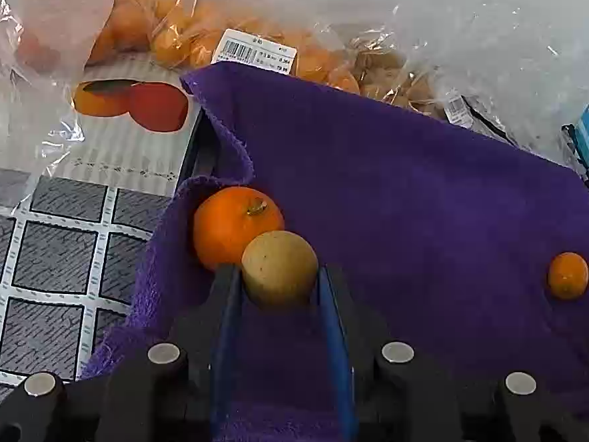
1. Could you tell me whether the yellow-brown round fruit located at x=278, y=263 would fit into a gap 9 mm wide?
No.
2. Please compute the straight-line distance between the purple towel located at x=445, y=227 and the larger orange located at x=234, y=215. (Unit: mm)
152
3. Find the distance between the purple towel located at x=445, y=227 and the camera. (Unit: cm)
25.0
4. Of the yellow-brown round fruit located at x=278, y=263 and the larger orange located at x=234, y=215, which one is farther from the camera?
larger orange
